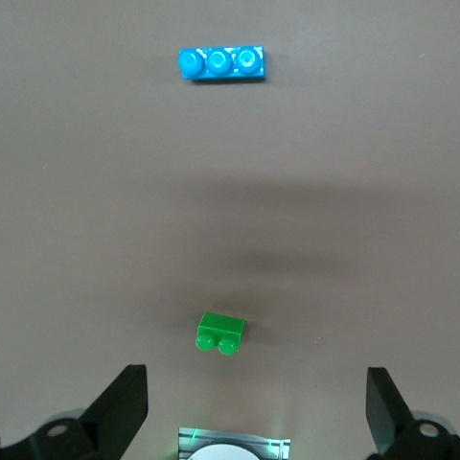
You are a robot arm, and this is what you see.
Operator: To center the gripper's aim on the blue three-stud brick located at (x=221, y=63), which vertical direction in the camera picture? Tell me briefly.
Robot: Up, in the camera frame.
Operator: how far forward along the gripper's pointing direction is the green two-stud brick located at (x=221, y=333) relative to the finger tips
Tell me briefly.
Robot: Roughly 35.4cm.
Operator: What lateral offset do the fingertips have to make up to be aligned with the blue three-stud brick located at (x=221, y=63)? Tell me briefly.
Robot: Just about 5.6cm left.
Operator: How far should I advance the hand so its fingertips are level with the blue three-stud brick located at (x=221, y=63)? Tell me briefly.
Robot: 26.3cm forward.
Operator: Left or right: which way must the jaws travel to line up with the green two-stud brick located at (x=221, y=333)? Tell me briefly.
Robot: left
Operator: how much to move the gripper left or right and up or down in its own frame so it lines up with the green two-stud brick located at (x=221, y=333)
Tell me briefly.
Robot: Move the gripper 7.5cm left and 10.9cm down.
